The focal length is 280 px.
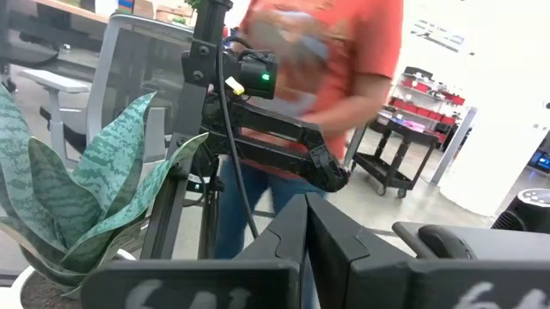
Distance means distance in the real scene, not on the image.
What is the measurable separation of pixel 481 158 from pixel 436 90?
98.6 centimetres

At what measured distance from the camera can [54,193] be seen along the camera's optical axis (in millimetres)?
207

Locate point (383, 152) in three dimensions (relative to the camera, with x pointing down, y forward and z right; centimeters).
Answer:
(-6.4, 336.3, 128.4)

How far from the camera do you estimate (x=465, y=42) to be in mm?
3313

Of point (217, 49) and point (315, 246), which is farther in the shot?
point (217, 49)

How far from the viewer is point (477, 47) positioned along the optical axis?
10.728 ft

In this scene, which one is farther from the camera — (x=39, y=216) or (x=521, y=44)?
(x=521, y=44)

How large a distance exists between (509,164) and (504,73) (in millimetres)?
1127

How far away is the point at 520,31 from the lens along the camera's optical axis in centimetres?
303.8

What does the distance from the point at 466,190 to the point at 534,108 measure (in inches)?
39.71

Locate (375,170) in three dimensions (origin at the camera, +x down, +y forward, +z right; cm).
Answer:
(13.7, 298.2, 104.6)

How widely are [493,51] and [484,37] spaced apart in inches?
7.74

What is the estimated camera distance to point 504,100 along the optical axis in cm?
284.1

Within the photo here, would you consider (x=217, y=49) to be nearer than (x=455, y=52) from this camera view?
Yes

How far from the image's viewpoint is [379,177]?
291.7 centimetres

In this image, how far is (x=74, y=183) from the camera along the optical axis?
0.212m

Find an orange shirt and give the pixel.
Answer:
[331, 63]

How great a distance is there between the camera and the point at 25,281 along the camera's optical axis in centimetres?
24.1
